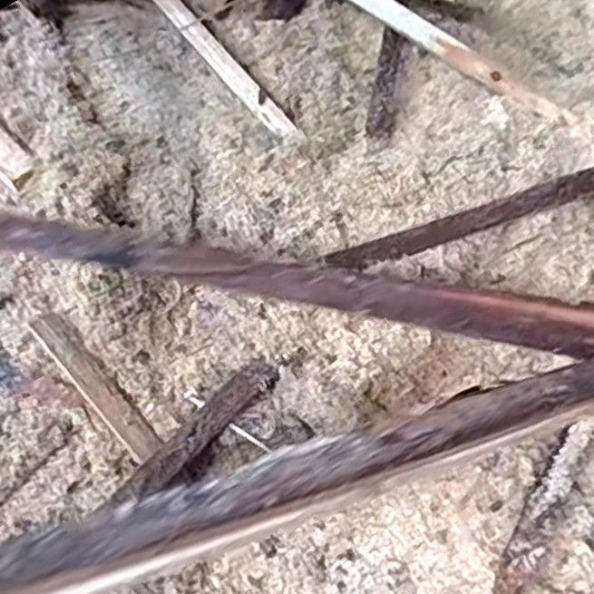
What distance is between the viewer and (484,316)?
1.087ft

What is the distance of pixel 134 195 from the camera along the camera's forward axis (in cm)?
50.7

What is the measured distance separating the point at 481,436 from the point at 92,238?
197 mm

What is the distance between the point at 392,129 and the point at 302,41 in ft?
0.37

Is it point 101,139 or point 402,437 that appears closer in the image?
point 402,437

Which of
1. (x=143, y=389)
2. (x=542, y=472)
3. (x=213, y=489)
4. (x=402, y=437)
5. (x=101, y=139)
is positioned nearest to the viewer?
(x=213, y=489)

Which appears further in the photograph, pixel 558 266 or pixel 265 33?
pixel 265 33

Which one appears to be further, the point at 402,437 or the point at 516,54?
the point at 516,54

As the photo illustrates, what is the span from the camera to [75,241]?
330 millimetres

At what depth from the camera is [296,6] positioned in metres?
0.59

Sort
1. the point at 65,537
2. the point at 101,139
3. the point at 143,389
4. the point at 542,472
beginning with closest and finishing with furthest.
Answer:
the point at 65,537 < the point at 542,472 < the point at 143,389 < the point at 101,139

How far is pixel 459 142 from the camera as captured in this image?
0.51 m

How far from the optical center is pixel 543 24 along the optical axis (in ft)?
1.95

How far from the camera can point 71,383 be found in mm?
432

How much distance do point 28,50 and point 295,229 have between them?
28.9 cm

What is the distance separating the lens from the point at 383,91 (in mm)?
544

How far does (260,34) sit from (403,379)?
319mm

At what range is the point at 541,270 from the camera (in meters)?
0.47

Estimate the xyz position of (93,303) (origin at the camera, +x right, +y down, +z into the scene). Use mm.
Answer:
(-129, 4, 449)

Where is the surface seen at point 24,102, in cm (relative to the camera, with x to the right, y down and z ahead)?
(-21.2, -15.2, 55.4)

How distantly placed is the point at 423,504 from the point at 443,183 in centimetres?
21.8

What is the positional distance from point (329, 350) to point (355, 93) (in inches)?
9.06

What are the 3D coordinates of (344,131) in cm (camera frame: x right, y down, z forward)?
(3.7, -12.9, 54.5)
